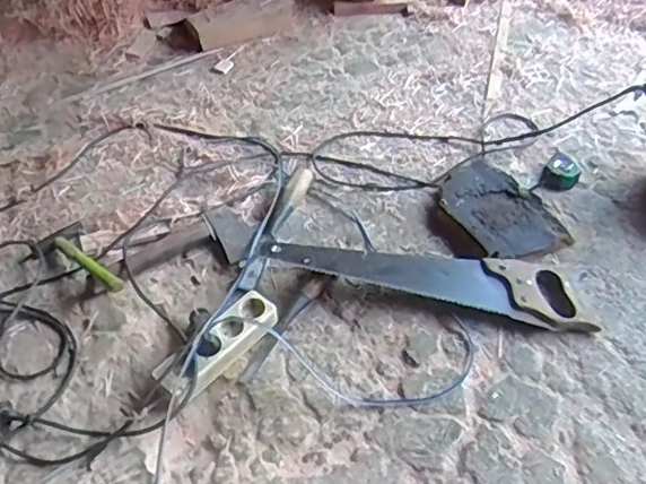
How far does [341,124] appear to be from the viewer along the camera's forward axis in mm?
1313

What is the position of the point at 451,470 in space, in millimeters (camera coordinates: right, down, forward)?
(165, 295, 815)

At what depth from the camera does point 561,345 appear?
0.93 meters

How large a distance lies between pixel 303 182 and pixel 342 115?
257mm

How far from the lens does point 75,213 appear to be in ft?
3.66

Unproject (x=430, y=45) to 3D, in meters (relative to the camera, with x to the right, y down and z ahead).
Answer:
(0.258, -0.469, 1.513)

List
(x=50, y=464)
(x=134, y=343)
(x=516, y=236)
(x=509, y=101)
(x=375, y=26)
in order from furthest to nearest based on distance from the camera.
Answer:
(x=375, y=26) → (x=509, y=101) → (x=516, y=236) → (x=134, y=343) → (x=50, y=464)

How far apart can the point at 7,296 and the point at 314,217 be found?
20.29 inches

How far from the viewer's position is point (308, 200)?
115.7 centimetres

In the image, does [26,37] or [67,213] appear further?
[26,37]

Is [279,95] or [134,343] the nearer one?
[134,343]

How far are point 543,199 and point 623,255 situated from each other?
0.538ft

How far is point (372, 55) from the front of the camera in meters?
1.49

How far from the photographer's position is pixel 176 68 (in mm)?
1460

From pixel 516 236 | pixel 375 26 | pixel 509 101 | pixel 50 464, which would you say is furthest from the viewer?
pixel 375 26

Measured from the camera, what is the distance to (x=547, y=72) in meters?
1.42

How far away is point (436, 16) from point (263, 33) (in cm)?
43.1

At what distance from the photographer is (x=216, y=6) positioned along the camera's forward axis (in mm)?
1512

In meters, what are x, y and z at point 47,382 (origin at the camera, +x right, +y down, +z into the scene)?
(-0.388, 0.198, 0.891)

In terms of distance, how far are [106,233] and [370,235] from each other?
1.482 ft

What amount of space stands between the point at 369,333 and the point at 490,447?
0.776 feet

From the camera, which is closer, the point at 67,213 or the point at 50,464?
the point at 50,464

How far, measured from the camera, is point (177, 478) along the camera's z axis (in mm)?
806
